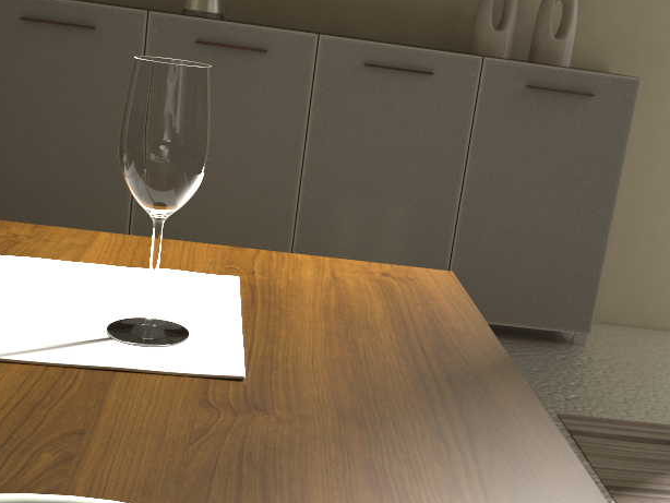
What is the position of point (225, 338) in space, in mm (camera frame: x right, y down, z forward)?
(-95, 76, 845)

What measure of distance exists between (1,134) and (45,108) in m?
0.18

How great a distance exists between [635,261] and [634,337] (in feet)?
1.04

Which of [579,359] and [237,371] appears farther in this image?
[579,359]

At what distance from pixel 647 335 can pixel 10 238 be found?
3288 mm

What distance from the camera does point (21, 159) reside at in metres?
3.36

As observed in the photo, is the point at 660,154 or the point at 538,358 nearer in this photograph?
the point at 538,358

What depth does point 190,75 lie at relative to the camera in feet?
2.49

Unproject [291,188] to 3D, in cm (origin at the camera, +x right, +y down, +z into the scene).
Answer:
(-15, -22, 344)

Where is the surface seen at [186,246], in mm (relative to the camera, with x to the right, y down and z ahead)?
(-177, -7, 1156)

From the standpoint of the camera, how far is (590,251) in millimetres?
3560

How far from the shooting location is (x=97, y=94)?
3.32 metres

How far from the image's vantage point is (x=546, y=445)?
72cm

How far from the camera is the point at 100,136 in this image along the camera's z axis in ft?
11.0

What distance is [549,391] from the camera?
313 centimetres

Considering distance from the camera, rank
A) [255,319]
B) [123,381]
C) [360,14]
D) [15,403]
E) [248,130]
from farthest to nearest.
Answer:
[360,14]
[248,130]
[255,319]
[123,381]
[15,403]

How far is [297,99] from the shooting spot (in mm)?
3364

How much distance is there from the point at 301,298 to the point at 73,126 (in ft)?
8.32

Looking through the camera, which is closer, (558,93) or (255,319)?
(255,319)

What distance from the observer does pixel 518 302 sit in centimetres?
359

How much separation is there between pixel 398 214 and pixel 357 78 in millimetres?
509

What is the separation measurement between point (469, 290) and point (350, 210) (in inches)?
21.2

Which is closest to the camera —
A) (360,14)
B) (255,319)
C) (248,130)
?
(255,319)
